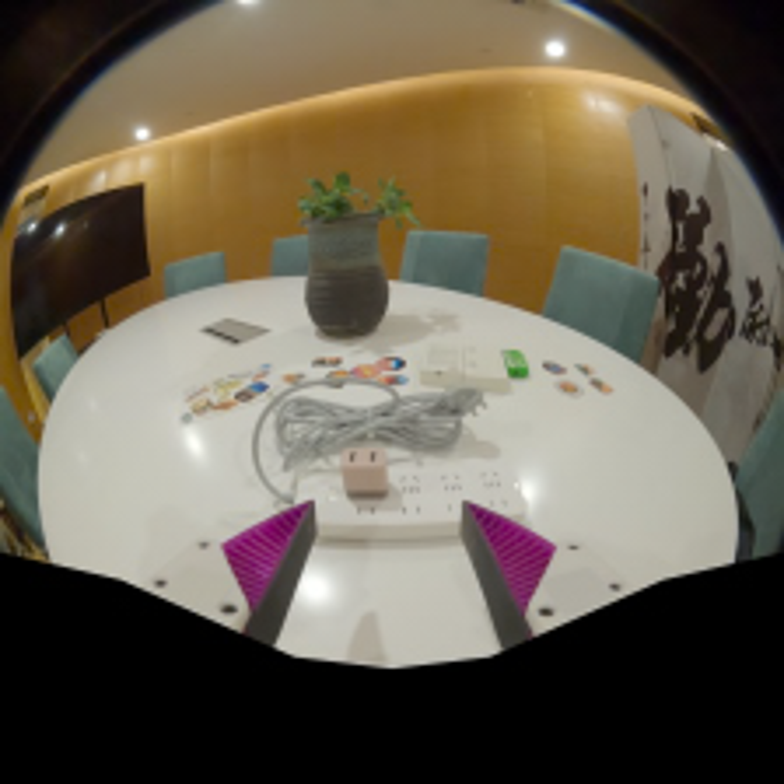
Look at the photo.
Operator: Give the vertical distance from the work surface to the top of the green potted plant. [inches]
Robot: Approx. 15.9 in.
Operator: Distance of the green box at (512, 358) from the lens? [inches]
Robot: Approx. 22.0 in.
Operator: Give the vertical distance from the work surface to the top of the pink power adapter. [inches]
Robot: Approx. 2.9 in.
